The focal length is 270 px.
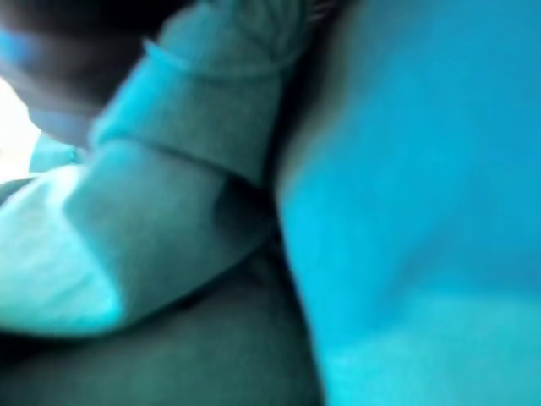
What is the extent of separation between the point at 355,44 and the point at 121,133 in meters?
0.058

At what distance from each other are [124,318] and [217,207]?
0.112ft

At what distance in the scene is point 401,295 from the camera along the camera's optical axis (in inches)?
2.41

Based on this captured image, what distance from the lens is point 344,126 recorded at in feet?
0.211

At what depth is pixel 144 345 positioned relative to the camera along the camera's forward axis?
0.068m

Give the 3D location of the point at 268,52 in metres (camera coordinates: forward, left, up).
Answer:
(0.064, -0.003, 0.039)

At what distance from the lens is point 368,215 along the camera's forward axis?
62 millimetres

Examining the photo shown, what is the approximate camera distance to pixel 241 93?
65mm

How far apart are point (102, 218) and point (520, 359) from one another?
0.107m

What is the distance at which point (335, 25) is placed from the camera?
0.061 m

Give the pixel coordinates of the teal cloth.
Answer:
[406, 204]

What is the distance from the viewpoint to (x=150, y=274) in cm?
6.4

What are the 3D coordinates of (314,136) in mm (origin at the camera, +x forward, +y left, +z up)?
(66, -14, 20)

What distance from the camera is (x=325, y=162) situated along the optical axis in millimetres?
66

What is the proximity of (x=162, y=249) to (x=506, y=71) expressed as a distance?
0.323 feet
